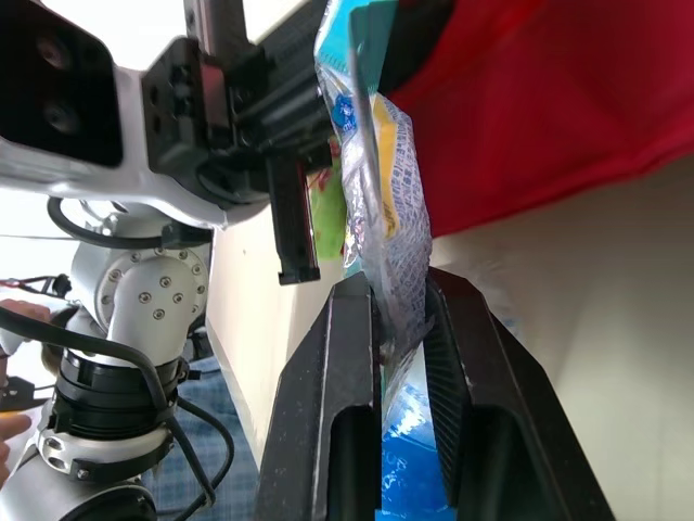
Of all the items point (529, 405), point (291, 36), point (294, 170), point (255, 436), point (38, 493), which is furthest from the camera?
point (255, 436)

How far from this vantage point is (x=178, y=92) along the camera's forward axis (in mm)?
121

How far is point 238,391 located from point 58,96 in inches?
12.37

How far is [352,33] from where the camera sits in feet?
0.239

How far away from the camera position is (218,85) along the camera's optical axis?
0.416 feet

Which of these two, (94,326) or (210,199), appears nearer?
(210,199)

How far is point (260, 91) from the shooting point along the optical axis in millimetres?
120

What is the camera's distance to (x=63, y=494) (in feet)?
0.695

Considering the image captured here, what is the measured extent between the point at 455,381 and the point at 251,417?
12.59 inches

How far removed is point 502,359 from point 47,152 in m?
0.122

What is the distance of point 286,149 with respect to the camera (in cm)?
13.5

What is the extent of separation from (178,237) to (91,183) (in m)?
0.049

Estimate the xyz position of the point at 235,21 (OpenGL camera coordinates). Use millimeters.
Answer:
(-36, 77, -135)

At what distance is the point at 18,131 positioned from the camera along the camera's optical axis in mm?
105

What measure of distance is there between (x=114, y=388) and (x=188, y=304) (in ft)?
0.184

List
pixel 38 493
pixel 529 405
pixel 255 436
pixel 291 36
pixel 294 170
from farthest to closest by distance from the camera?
pixel 255 436, pixel 38 493, pixel 294 170, pixel 291 36, pixel 529 405

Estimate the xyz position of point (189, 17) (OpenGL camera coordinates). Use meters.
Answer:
(-0.051, 0.078, -0.133)

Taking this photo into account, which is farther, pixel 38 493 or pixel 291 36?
pixel 38 493

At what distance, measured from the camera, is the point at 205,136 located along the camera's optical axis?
125mm

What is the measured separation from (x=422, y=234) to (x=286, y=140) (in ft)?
0.224

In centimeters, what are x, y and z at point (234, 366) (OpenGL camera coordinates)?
(-10.8, -9.9, -39.7)

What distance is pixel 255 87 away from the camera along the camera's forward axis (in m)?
0.121

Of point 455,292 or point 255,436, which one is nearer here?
point 455,292
